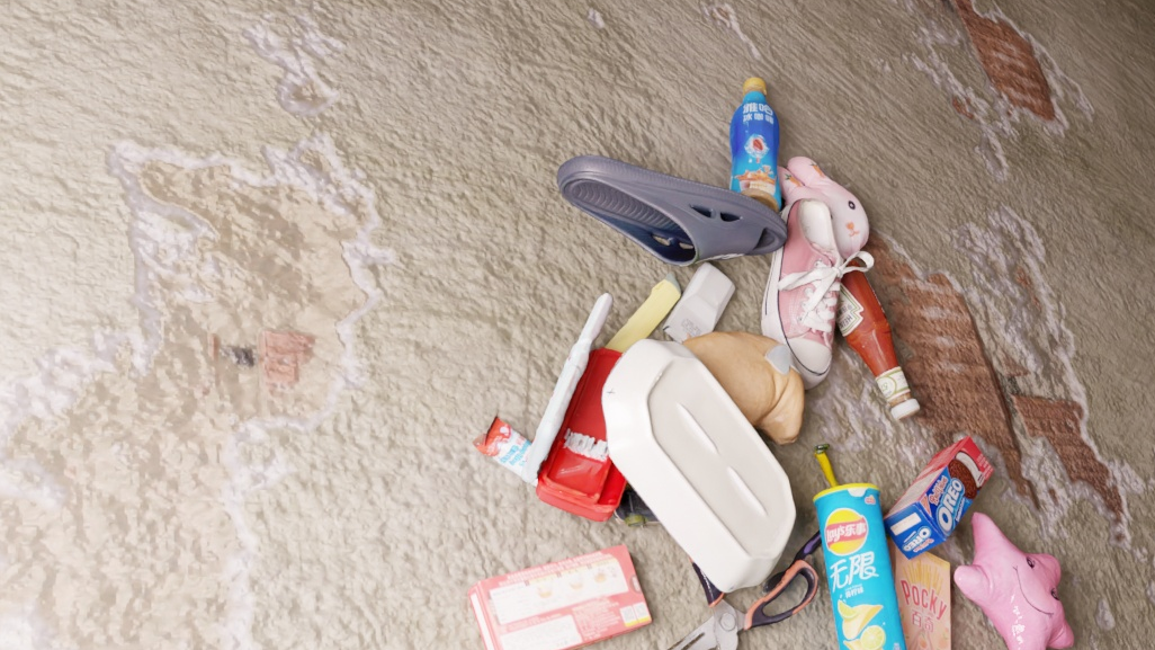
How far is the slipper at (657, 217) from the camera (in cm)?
113.0
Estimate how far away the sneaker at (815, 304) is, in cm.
121.1
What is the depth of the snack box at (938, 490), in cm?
119.7
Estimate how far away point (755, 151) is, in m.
1.270
